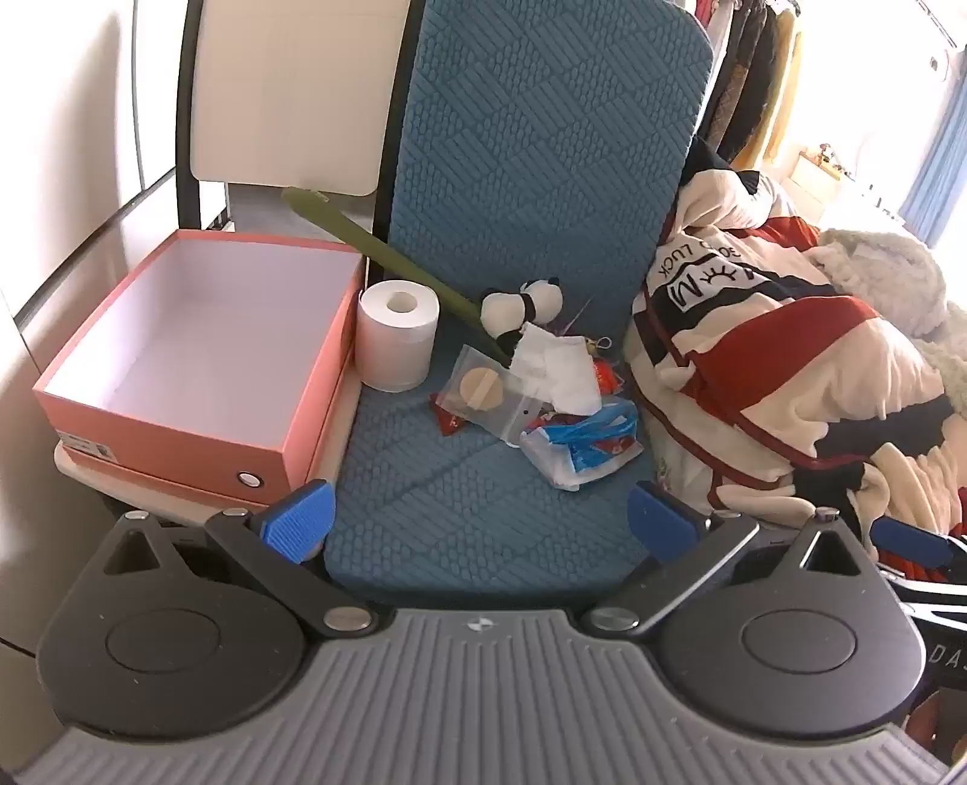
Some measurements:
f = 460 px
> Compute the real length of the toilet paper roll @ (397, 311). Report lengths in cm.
13.5 cm.
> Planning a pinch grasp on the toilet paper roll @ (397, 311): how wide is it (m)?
0.089 m.
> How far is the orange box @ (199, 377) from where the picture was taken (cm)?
49.2 cm.
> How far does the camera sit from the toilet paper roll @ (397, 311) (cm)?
54.0 cm.
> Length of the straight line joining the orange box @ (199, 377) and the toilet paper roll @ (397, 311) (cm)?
26.8 cm.
